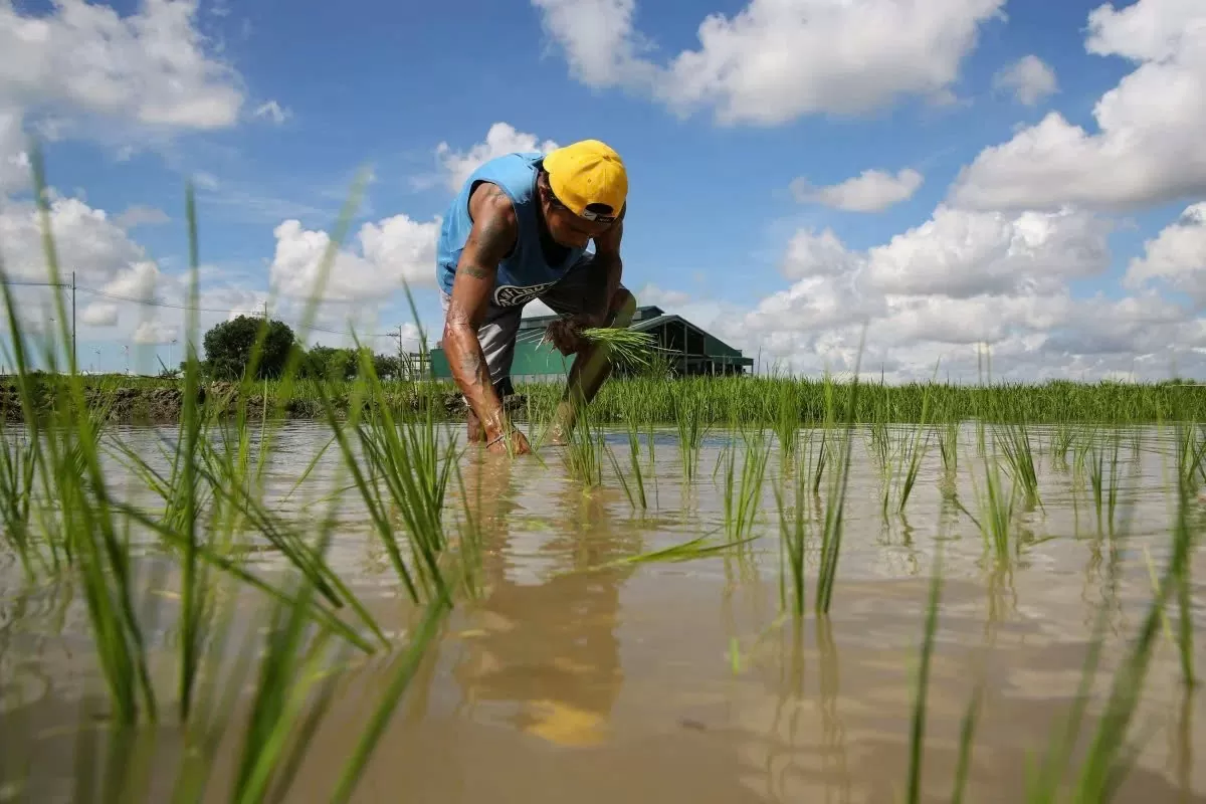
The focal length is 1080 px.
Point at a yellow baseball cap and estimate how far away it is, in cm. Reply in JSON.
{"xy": [589, 180], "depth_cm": 251.4}
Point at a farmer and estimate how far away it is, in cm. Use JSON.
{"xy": [531, 263], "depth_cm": 283.4}
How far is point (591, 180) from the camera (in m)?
2.514
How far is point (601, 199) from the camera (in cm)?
253.7
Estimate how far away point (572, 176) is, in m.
2.525
